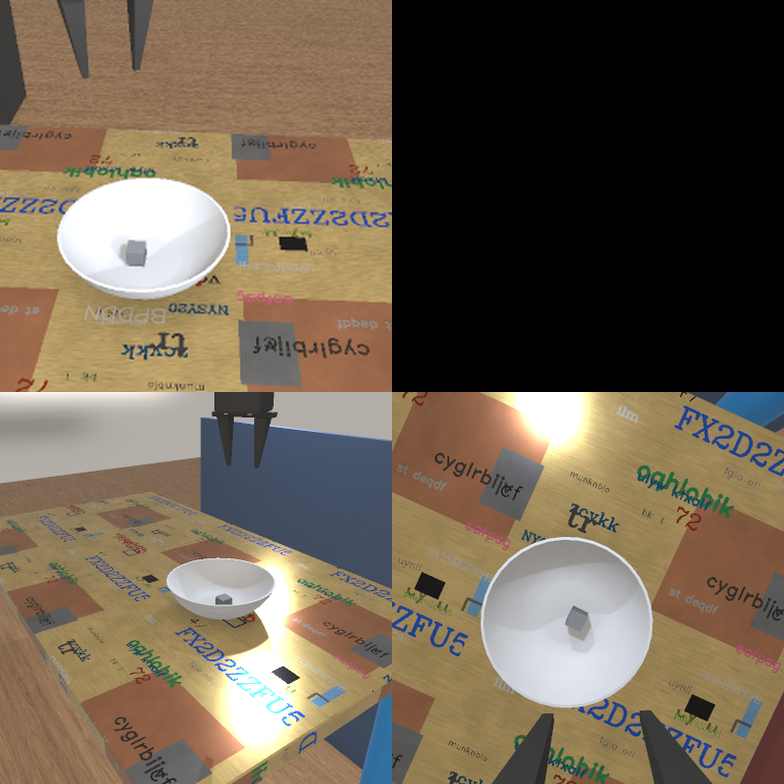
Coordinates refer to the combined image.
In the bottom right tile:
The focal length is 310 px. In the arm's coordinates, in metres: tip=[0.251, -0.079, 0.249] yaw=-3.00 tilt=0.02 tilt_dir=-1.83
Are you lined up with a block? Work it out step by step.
Block: pixel (576, 618)
Spot straight below the gripper: (591, 604)
Gap right in the image ≈ -0.017 m
Gap up in the image ≈ -0.011 m
Image right, in the arm's axes = (cos(yaw), sin(yaw)) = (cos(-3.00), sin(-3.00)) = (-0.990, -0.141)
Image up, in the arm's axes = (-sin(yaw), cos(yaw)) = (0.141, -0.990)
Move = gap right × image right + gap up × image up = -0.017 × (-0.990, -0.141) + (-0.011) × (0.141, -0.990) = (0.015, 0.013) m
Target = tip + move = (0.251, -0.079) + (0.015, 0.013) = (0.266, -0.066) m
Length of the move = √(0.015² + 0.013²) = 0.01985 m
Lined up (within 0.02 m)? 0.01985 < 0.02, so yes
